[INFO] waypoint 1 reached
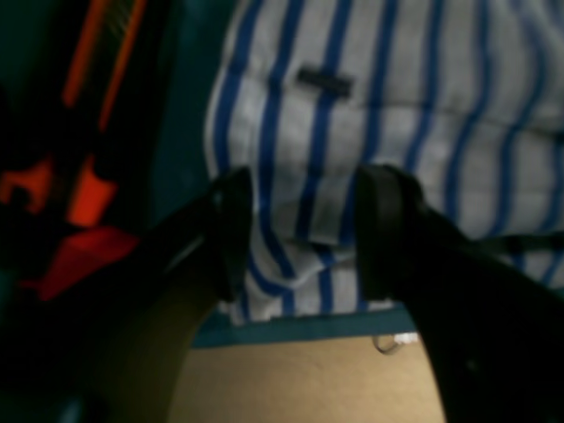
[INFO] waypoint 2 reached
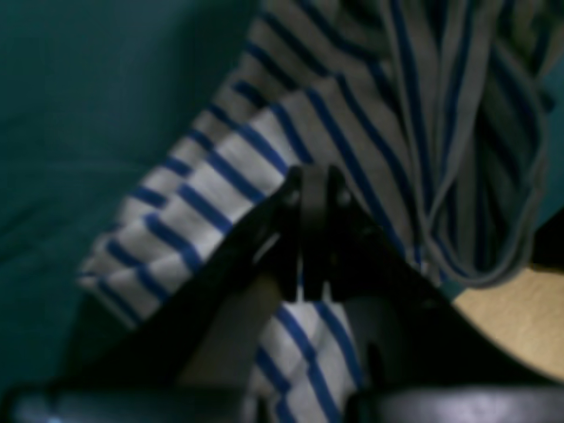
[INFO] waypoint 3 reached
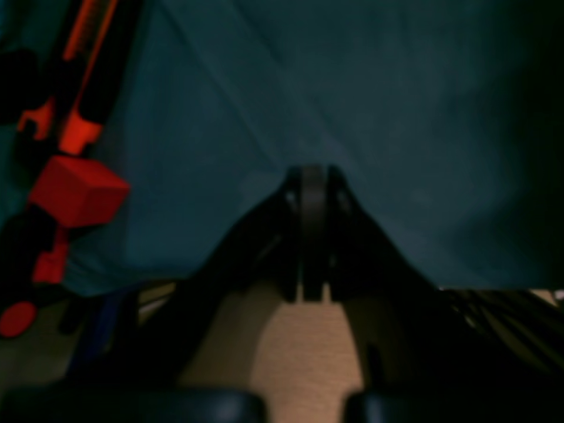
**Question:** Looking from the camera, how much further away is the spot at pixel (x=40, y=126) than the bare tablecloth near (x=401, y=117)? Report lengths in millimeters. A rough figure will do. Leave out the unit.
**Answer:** 38

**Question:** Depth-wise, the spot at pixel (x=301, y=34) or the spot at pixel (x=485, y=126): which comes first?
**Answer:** spot at pixel (x=485, y=126)

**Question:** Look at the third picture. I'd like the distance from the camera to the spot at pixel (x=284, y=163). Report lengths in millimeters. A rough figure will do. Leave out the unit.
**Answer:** 191

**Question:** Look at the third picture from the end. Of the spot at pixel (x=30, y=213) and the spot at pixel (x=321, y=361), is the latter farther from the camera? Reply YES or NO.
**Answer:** YES

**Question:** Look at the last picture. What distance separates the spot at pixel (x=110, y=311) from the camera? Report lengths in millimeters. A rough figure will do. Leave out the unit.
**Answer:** 305

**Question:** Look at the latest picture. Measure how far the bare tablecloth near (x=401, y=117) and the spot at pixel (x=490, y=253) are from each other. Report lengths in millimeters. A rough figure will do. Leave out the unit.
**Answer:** 88

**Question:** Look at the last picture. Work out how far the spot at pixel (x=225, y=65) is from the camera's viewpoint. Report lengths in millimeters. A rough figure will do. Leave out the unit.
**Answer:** 196

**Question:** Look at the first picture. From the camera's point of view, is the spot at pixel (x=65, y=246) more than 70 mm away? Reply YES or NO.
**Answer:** YES

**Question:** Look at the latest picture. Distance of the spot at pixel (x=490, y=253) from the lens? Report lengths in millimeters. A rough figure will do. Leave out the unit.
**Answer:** 162

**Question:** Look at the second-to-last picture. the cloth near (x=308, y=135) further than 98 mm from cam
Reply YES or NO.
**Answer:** YES

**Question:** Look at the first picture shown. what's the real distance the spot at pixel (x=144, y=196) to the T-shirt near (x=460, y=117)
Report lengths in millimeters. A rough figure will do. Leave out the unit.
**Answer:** 157

